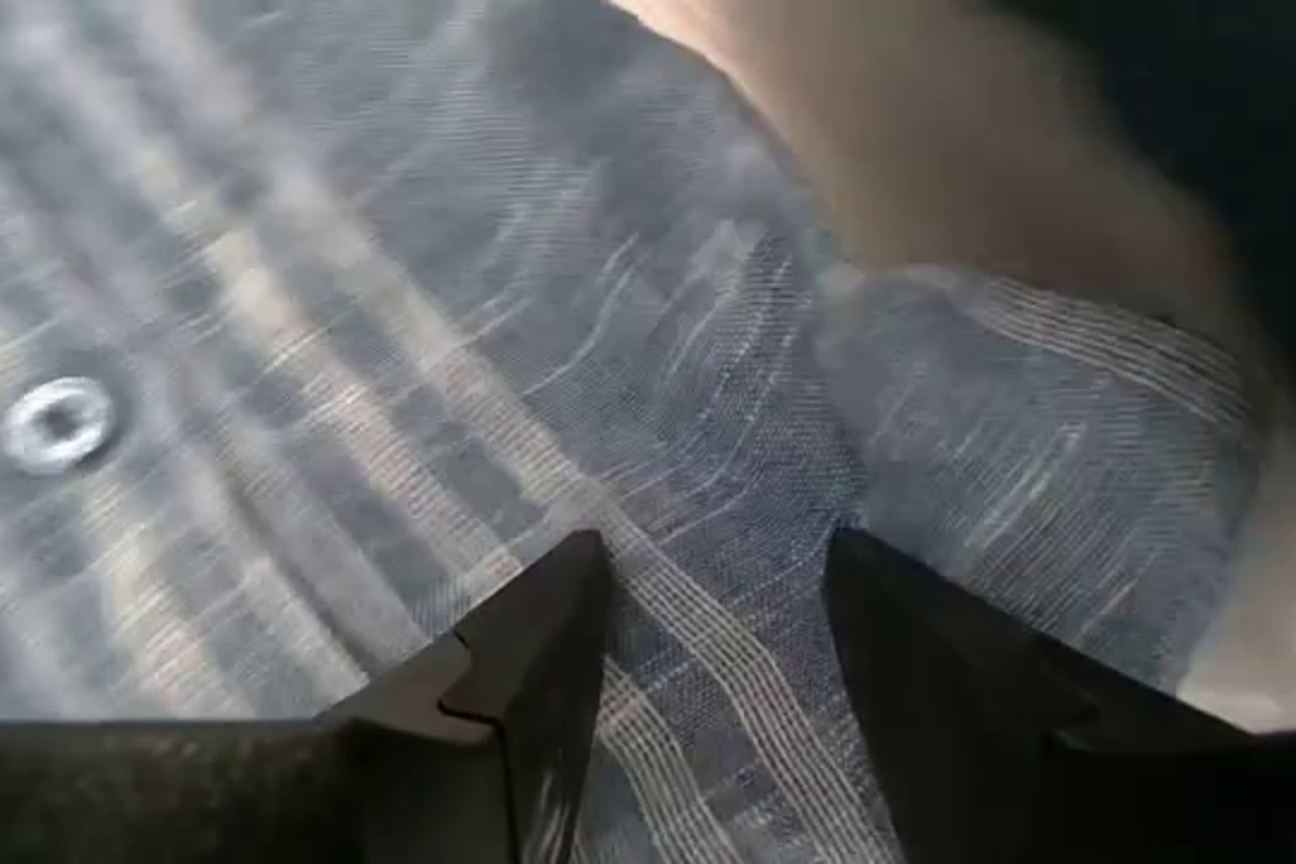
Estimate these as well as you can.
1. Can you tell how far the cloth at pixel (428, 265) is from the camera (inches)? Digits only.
4.9
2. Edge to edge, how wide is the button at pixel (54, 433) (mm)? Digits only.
19
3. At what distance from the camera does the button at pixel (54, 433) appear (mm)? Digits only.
129
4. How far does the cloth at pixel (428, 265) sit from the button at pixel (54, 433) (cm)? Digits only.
7.0
